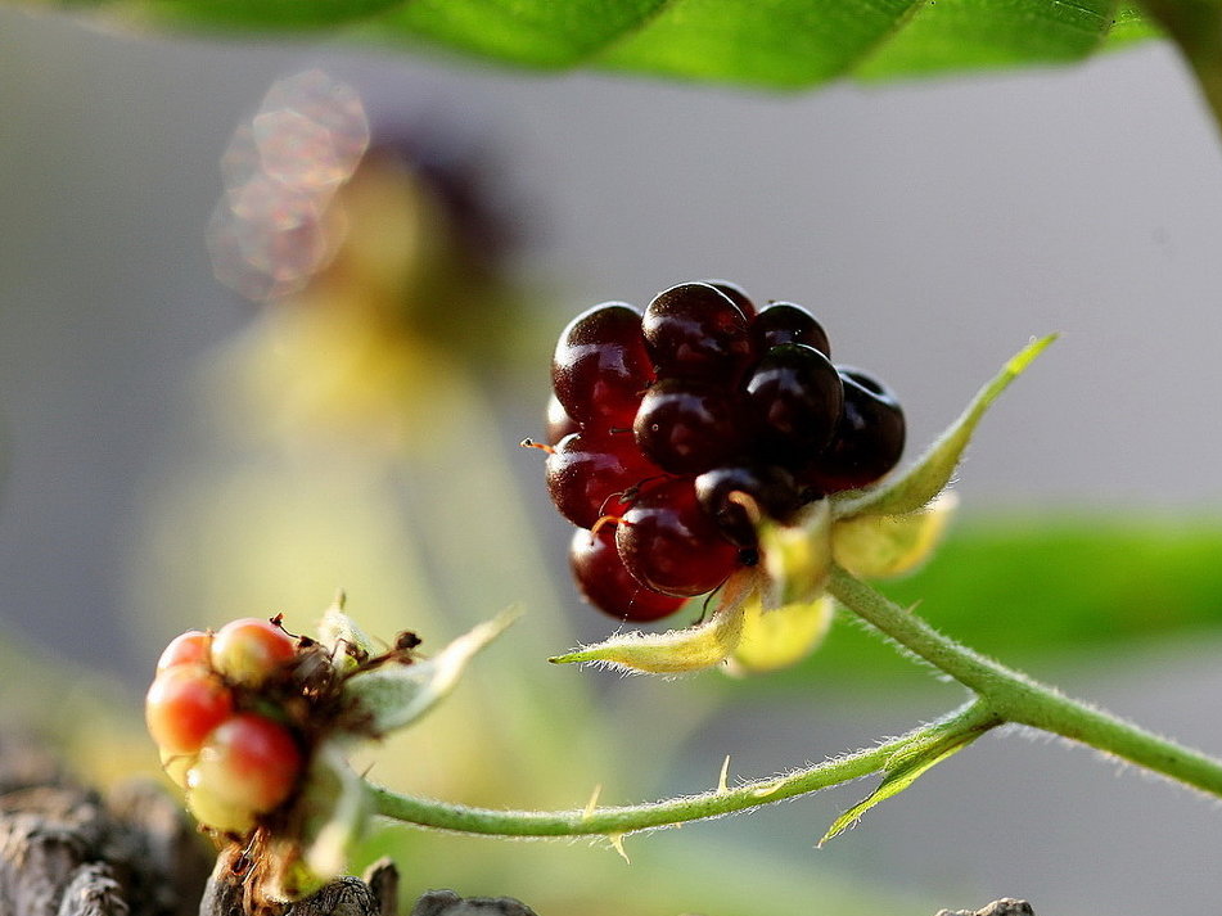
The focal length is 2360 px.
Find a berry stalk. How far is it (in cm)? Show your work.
Pixel: (688, 806)
Opposite edges: (378, 812), (999, 722)
Apparent size = sqrt((999 - 378)**2 + (812 - 722)**2) = 627 px
True size ~ 2.7 cm
Depth = focal length * true size / apparent size = 2360 * 2.7 / 627 = 10.2 cm
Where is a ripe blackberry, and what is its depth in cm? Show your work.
Pixel: (699, 438)
Opposite edges: (568, 519), (829, 352)
Apparent size = sqrt((829 - 568)**2 + (519 - 352)**2) = 310 px
True size ~ 1.4 cm
Depth = focal length * true size / apparent size = 2360 * 1.4 / 310 = 10.7 cm
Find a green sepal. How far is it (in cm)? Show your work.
Pixel: (937, 455)
Opposite edges: (835, 519), (1054, 338)
Apparent size = sqrt((1054 - 835)**2 + (519 - 338)**2) = 284 px
True size ~ 1.3 cm
Depth = focal length * true size / apparent size = 2360 * 1.3 / 284 = 10.8 cm
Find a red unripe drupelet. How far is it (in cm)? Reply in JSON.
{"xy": [243, 771], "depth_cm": 10.2}
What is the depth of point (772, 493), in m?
0.106
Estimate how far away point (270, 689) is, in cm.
10.5
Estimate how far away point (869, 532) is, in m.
0.109
